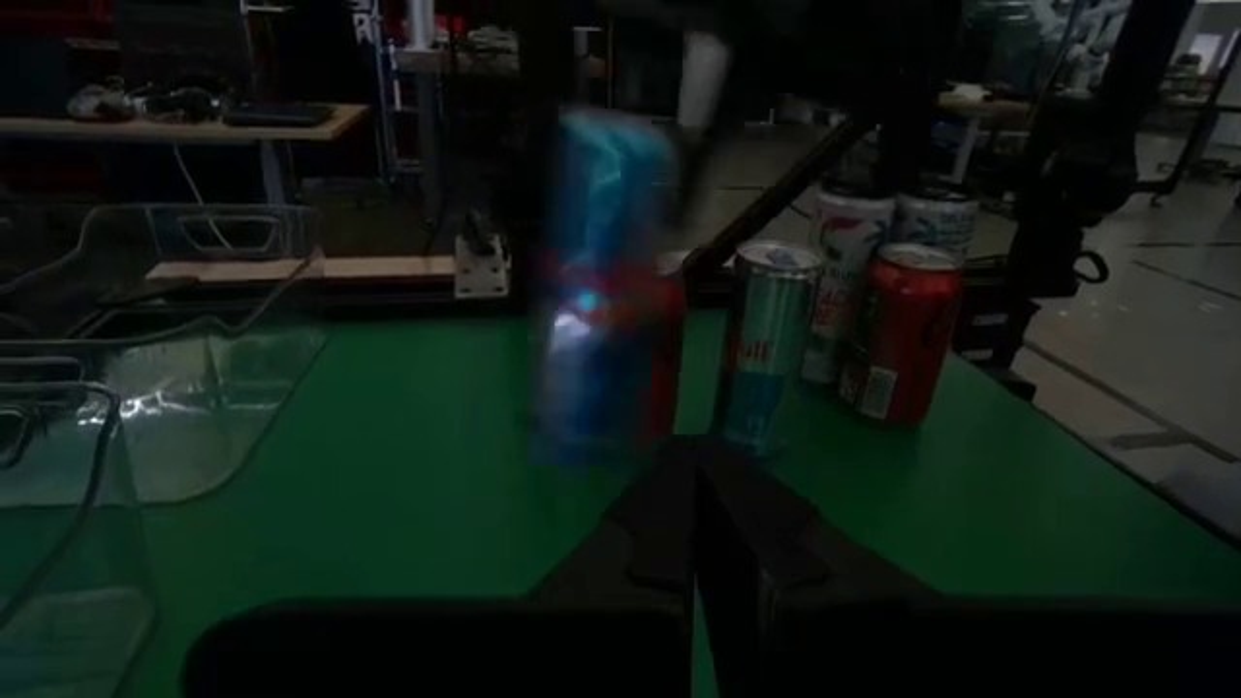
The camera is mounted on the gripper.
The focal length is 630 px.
**For the red can at x=912, y=301, is its width over 3 cm? (Y/N)**
Y

**Sanity check: how long is the red can at x=912, y=301 really? No need to be exact.**
12 cm

**From the camera's point of view, is the red can at x=912, y=301 or the blue can at x=596, y=326 farther away?**
the red can

**What's the as-the-crow-flies distance from the blue can at x=596, y=326 to the red can at x=912, y=301? No need to be exact.**
27 cm

